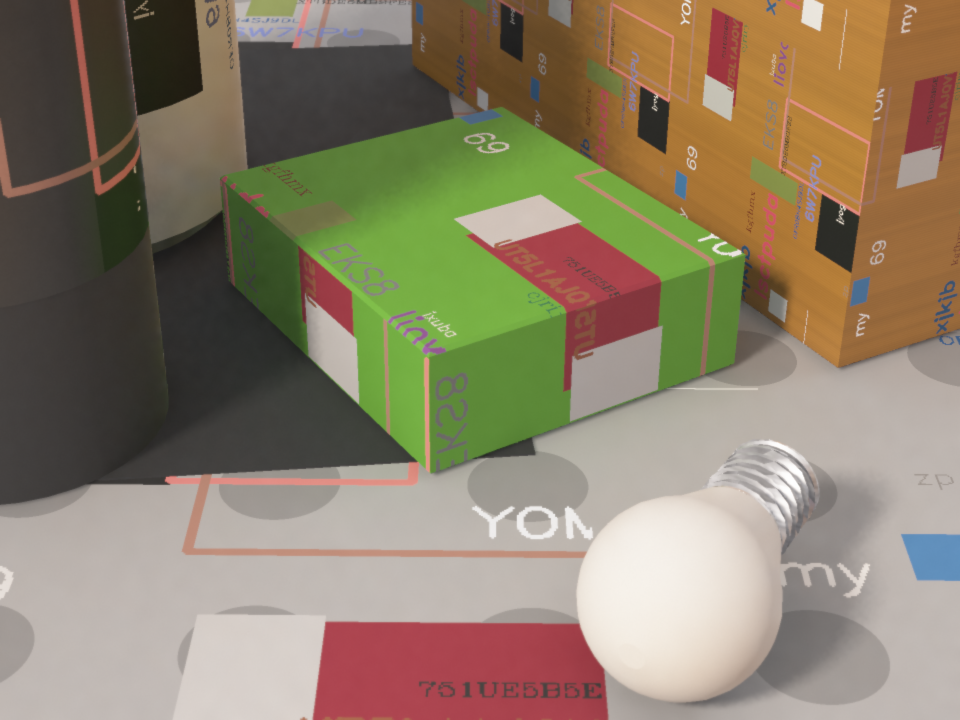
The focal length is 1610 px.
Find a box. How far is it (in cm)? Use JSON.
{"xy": [479, 281], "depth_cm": 30.6}
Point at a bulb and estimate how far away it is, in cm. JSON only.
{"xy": [697, 577], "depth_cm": 23.0}
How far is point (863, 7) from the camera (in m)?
0.295
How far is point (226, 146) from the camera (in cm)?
37.4
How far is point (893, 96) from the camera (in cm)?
30.0
